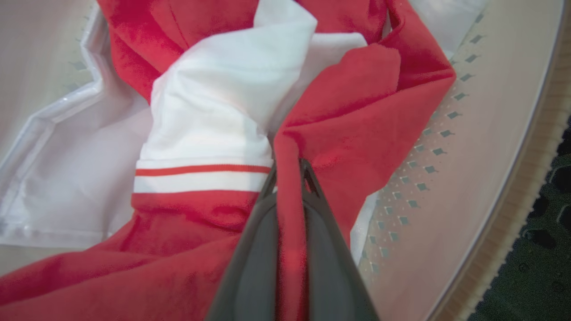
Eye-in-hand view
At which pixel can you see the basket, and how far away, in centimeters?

(446, 178), 14.1 cm

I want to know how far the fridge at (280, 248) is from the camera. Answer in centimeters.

can't see any fridge

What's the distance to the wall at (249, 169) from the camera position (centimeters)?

wall not found

